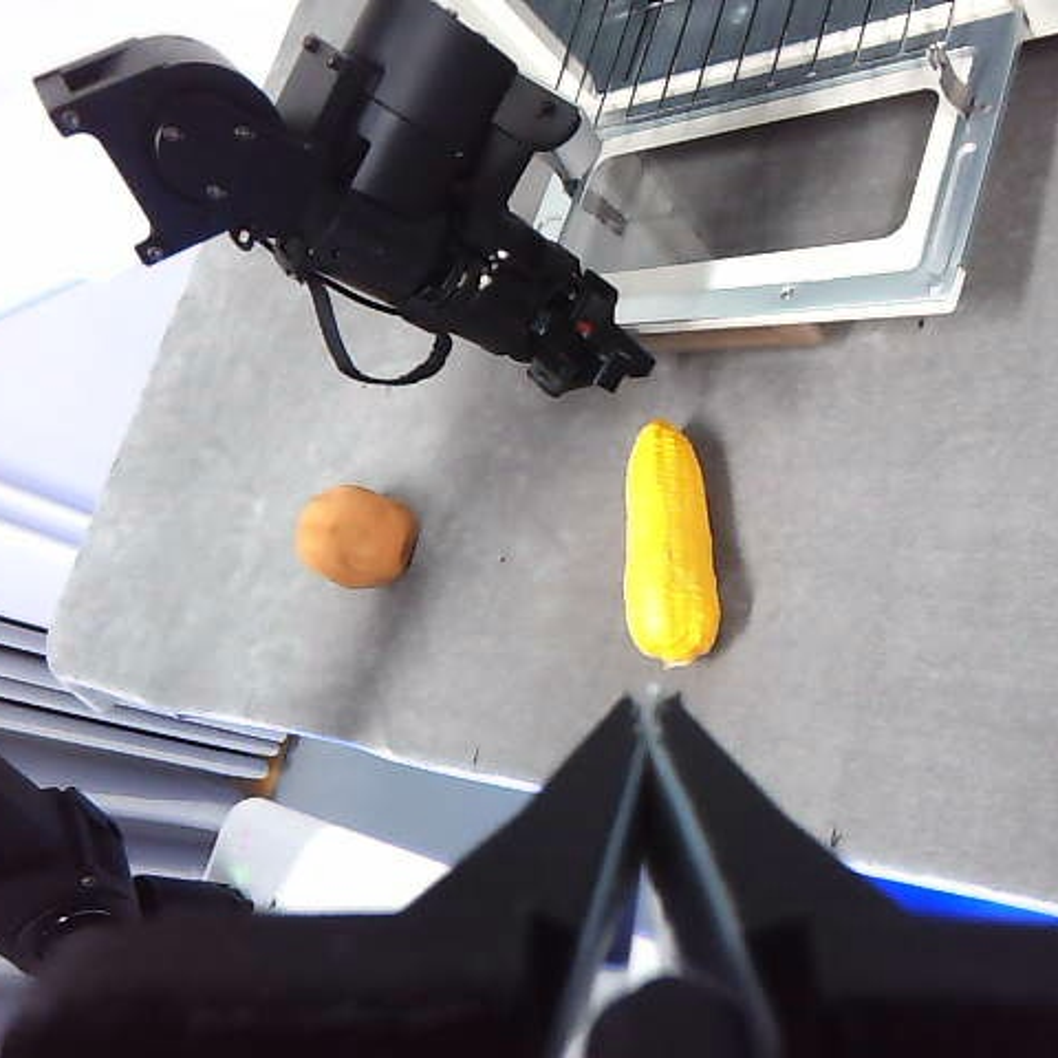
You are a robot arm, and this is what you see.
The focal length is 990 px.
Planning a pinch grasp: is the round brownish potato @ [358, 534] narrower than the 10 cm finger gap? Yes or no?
yes
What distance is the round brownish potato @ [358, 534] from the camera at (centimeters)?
60.7
